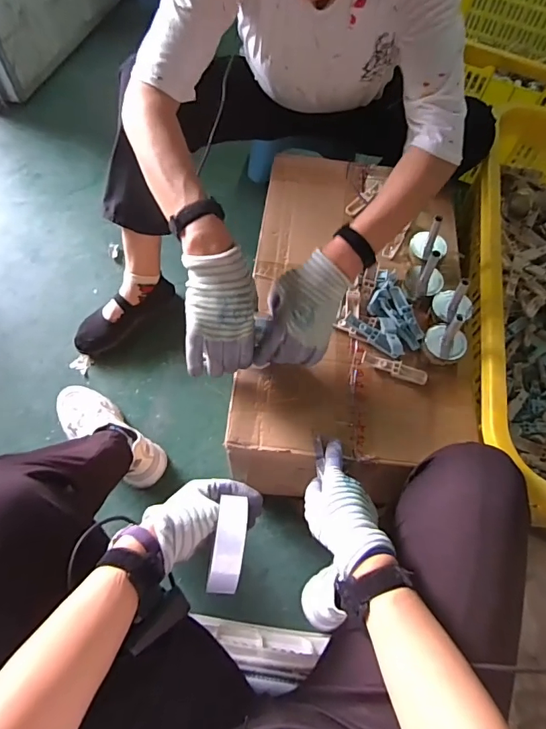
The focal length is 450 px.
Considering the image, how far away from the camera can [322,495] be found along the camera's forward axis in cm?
53.6

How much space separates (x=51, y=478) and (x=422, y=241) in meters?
0.620

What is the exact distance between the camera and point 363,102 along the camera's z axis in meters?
0.813

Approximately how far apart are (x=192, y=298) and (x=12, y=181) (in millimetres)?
880

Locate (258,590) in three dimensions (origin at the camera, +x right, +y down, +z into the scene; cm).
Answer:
(-2.4, 40.5, 85.5)

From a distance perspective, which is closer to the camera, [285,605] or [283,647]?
[283,647]

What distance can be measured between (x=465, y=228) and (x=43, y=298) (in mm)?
934

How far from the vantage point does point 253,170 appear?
120.1 centimetres

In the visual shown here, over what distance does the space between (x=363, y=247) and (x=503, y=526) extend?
1.204ft

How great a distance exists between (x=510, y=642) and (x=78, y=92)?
162.8 centimetres

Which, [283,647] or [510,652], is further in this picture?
[283,647]

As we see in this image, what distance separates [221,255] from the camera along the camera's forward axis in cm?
53.4

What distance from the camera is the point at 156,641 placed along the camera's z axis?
474 millimetres

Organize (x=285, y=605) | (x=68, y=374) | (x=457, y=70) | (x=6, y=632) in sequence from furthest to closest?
(x=68, y=374), (x=285, y=605), (x=457, y=70), (x=6, y=632)

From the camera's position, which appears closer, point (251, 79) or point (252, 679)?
point (252, 679)

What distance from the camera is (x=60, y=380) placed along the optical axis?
0.952 meters

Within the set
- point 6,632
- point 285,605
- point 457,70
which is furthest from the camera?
point 285,605

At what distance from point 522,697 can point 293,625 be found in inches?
16.22

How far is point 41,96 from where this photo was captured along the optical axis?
128.9 centimetres

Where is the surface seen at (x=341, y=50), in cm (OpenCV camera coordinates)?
(10.8, -49.2, 66.1)

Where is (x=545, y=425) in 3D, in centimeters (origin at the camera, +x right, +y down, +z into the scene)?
(48.9, 10.4, 79.1)

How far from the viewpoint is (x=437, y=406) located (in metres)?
0.650

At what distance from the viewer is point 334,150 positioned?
117.6 cm
